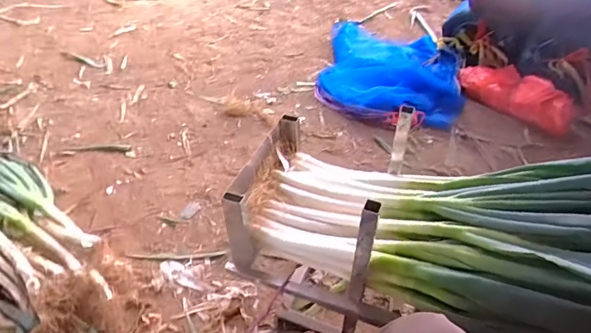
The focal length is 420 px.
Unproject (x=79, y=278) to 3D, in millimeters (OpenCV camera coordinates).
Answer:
(-444, 230, 854)

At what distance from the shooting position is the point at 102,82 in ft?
5.207

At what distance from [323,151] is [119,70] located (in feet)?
3.016

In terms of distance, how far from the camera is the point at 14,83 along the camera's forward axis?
61.61 inches

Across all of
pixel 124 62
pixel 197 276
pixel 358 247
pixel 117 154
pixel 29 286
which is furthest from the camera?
pixel 124 62

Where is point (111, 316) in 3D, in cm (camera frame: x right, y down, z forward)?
(-38.2, 31.2, 86.3)

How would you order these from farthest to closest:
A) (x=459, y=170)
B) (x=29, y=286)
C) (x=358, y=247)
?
(x=459, y=170)
(x=29, y=286)
(x=358, y=247)

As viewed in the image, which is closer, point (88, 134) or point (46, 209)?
point (46, 209)

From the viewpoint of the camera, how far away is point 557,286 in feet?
1.806

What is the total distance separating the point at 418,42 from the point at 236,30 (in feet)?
2.578

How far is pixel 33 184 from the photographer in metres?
1.093

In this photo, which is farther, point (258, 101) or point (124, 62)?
point (124, 62)

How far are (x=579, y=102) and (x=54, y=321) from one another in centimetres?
127.3

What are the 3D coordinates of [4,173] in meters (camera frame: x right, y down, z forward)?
(-0.747, 0.019, 1.065)

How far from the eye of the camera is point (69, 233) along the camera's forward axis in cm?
95.6

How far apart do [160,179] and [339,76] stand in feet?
2.202

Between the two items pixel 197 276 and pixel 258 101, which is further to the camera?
pixel 258 101

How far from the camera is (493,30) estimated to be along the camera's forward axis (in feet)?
4.150

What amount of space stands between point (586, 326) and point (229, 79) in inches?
51.15

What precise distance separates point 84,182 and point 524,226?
109.6 centimetres

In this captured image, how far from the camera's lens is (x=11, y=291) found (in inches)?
33.90

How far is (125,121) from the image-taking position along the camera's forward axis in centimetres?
139.7

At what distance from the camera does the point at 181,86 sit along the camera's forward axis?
1.538 metres
